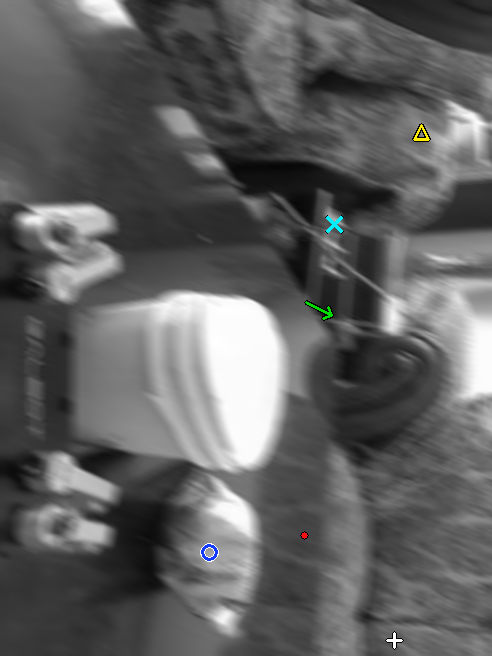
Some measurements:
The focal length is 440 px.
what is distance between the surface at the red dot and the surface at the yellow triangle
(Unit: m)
0.828
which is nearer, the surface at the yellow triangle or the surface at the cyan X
surface at the yellow triangle
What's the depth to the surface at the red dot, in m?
0.629
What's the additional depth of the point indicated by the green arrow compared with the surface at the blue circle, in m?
1.165
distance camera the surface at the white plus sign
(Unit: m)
1.407
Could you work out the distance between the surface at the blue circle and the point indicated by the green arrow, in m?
1.203
